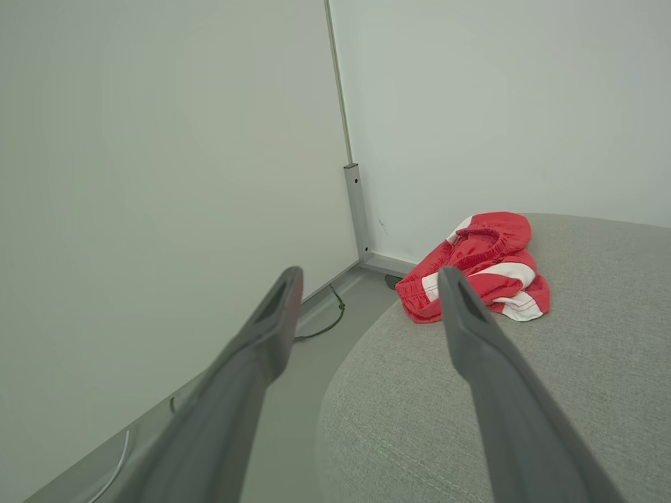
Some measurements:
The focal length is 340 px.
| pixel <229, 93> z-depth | 67.5 cm. |
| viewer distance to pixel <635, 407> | 21.6 cm. |
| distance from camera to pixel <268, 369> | 7.9 cm. |
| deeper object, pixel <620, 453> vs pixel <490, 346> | Pixel <620, 453>. |
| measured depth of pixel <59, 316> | 53.5 cm. |
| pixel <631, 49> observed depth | 49.0 cm. |
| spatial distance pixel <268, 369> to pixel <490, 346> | 5.1 cm. |
